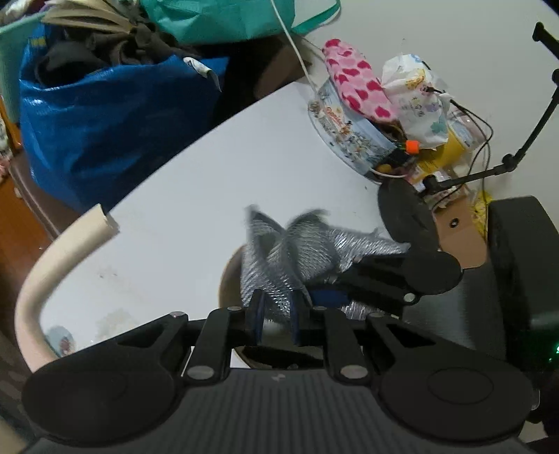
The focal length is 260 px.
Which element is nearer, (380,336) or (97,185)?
(380,336)

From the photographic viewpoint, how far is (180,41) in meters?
0.310

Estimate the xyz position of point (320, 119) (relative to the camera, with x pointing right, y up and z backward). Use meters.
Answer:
(0.074, 0.194, -0.414)

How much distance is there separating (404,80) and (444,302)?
36.9 centimetres

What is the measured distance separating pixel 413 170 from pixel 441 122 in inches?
5.18

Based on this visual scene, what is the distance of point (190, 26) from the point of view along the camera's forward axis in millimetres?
297

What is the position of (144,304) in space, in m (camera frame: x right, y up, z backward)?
(-0.107, -0.058, -0.182)

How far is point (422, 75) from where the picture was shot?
0.315 meters

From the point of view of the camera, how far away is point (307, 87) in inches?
19.90

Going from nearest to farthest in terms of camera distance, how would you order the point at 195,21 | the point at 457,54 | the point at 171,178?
the point at 171,178 → the point at 195,21 → the point at 457,54

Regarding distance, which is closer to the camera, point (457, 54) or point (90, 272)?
point (90, 272)

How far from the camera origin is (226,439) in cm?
3.7

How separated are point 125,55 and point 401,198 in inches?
19.18

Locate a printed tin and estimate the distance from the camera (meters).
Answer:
(349, 136), 0.390 meters

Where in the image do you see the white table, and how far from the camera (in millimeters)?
(227, 167), 290 millimeters

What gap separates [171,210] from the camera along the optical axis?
0.230 metres

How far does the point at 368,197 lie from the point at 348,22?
1.335 ft

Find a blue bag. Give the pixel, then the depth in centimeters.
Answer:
(105,115), 26.0 centimeters

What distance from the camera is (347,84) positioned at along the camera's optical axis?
33.8cm

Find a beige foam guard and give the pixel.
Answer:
(52, 262)

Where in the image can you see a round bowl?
(227, 279)

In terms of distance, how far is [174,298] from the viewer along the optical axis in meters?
0.198

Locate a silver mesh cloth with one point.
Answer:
[280, 258]
